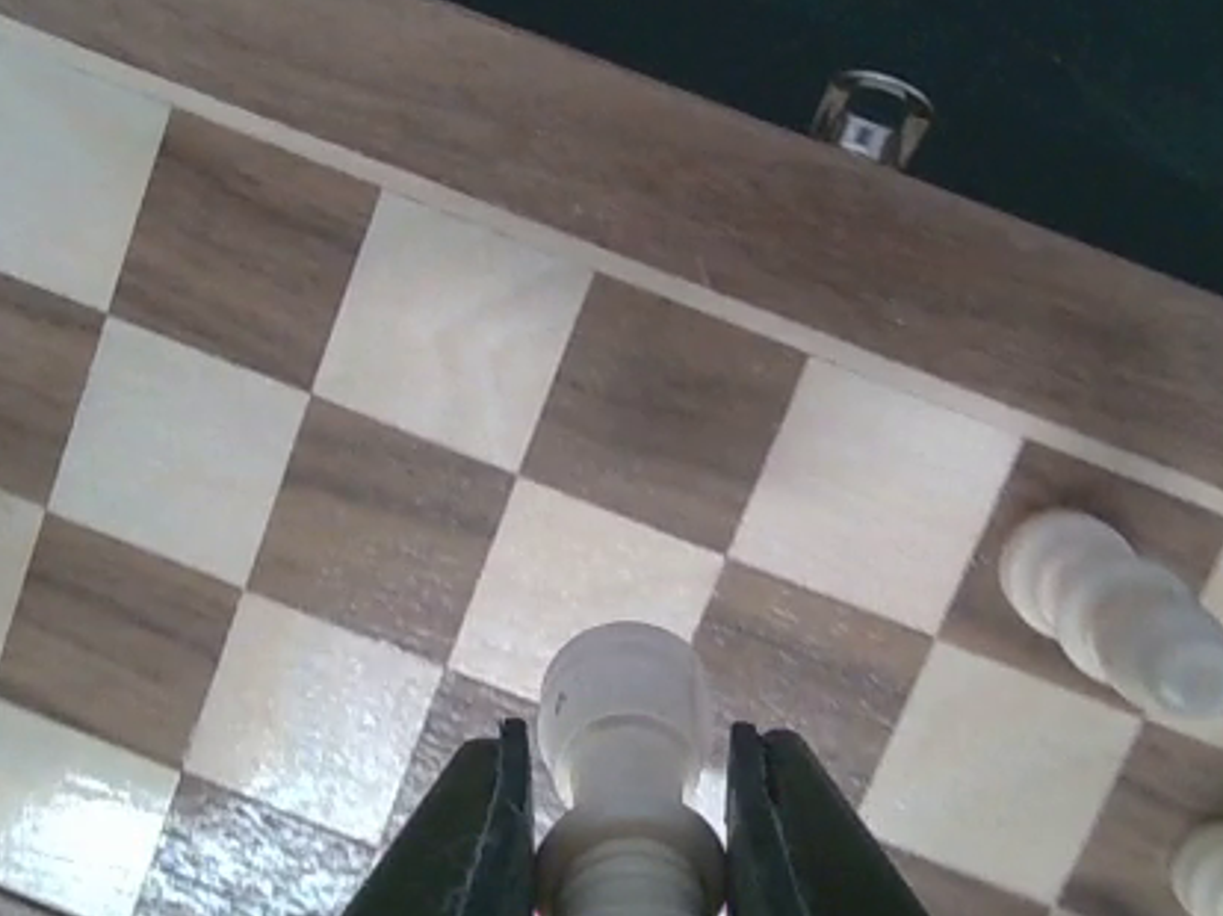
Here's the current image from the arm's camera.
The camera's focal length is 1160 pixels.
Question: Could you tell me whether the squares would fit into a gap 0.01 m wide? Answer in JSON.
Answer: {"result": false}

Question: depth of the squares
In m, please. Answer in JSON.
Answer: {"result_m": 0.16}

